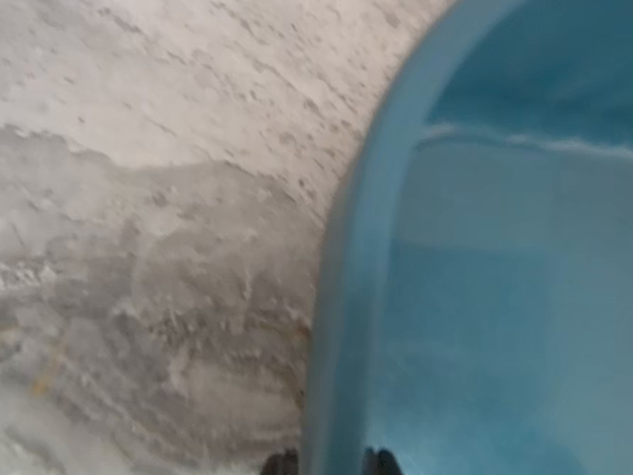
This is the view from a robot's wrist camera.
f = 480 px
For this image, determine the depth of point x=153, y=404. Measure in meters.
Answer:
0.118 m
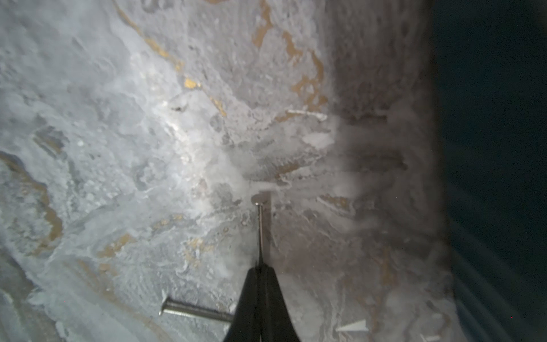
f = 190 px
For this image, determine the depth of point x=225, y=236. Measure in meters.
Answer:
0.091 m
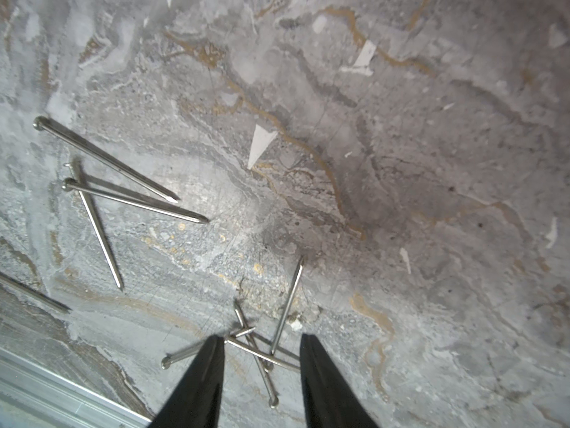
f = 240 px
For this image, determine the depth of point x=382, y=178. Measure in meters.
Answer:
0.105 m
